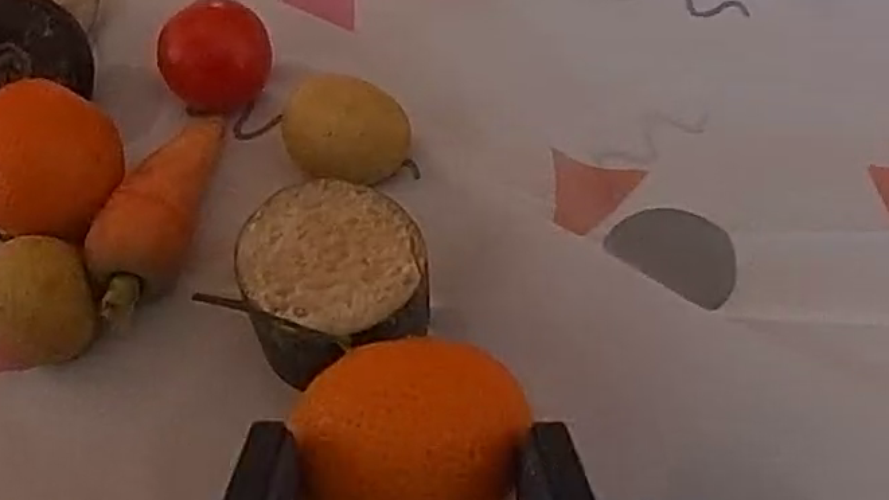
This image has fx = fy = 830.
How far from the camera would you say the orange near (412, 430) is?
roughly 11.6cm

How wide should I open the fingers to get around the carrot?
roughly 2.0cm

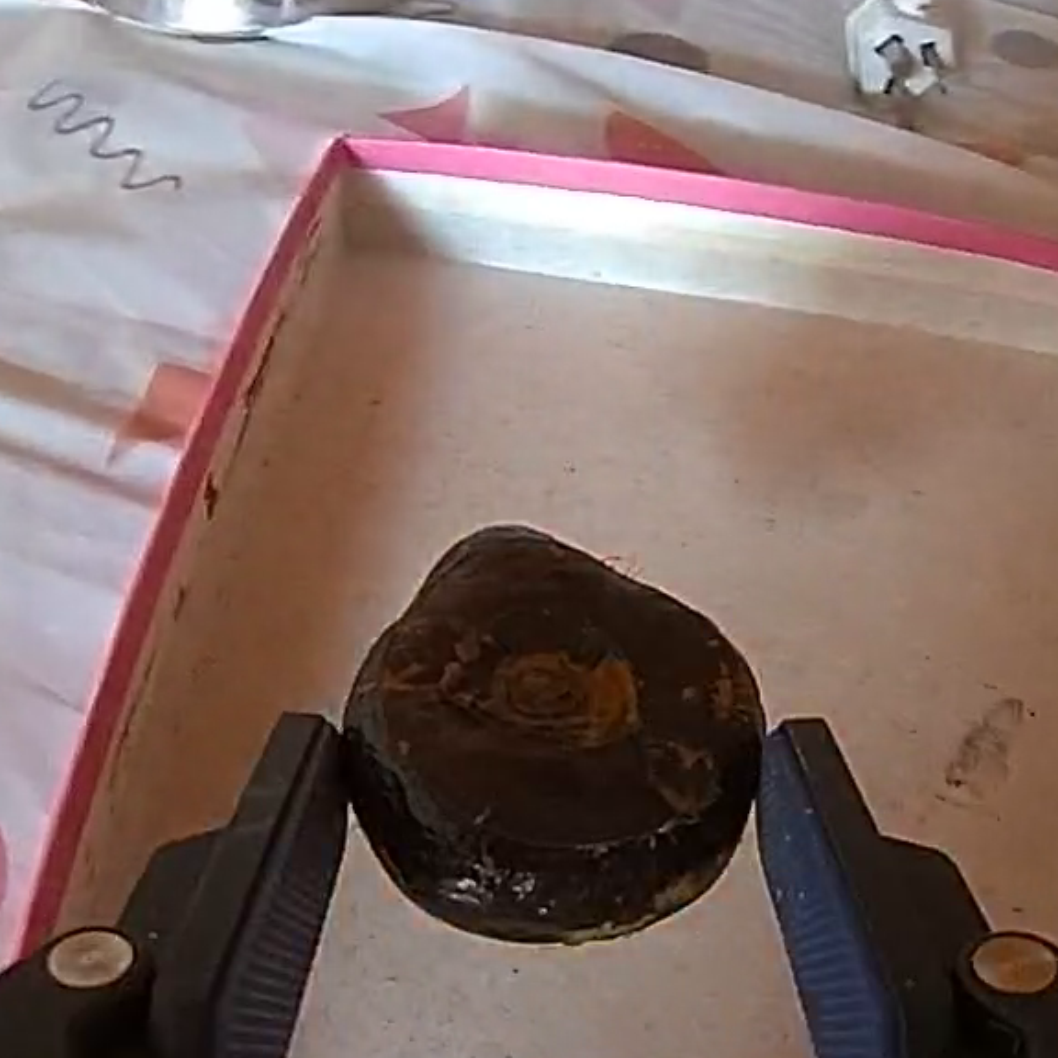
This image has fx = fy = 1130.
How far from the camera would you say the dark round fruit near (551, 730) is?
roughly 10.9cm

How wide should I open the fingers to get around the dark round fruit near (551, 730)?
roughly 4.2cm

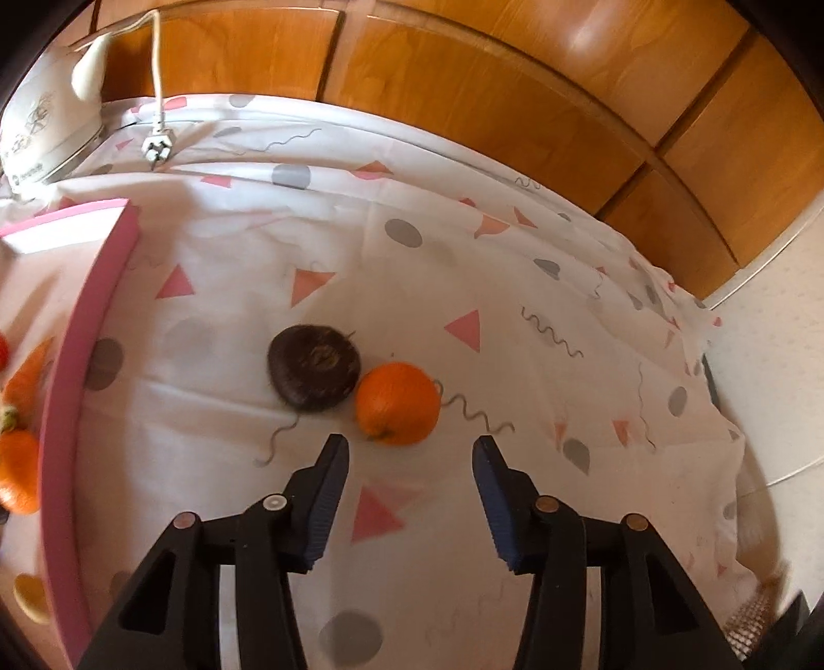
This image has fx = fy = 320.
How far from the camera would you say the dark round fruit near (313, 361) is?
roughly 13.5cm

How wide should I open the fingers to get around the large orange near (396, 399)?
roughly 3.8cm

